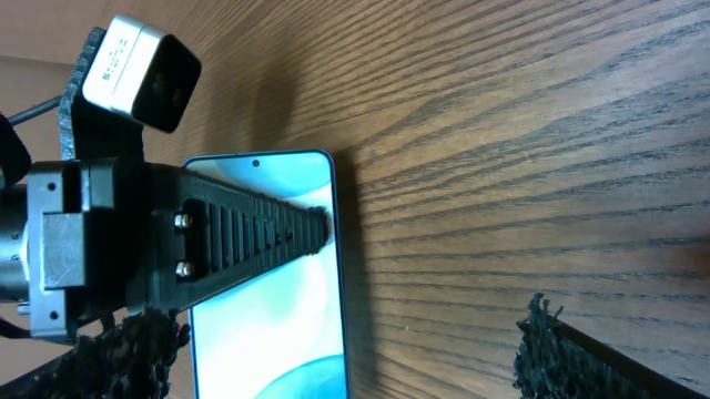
Prompt: Shift needed to aim at the phone, excluding any forward motion?
Response: 1.6 inches to the left and 2.8 inches down

Prompt: Along the tool's pointing axis, how far past the tip is the phone?
Response: 2.2 inches

